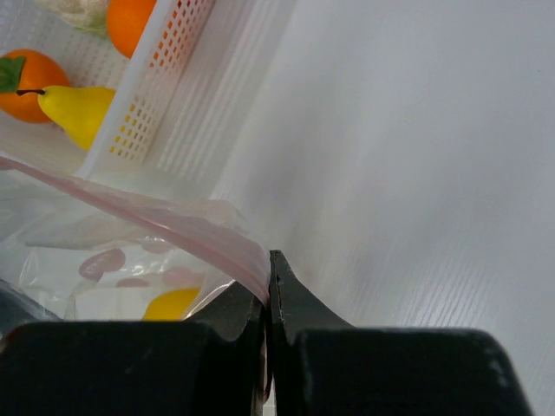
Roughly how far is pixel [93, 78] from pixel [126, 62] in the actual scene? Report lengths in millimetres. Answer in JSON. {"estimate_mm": 47}
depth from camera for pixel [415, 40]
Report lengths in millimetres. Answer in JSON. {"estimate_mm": 322}
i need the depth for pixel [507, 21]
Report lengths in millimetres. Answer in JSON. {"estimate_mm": 303}
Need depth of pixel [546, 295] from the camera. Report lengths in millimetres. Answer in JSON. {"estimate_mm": 272}
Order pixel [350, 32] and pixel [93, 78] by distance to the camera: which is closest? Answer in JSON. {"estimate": "pixel [350, 32]"}
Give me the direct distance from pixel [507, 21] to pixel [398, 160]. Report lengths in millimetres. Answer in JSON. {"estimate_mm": 158}
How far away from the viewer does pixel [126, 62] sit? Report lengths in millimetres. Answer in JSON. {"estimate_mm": 398}
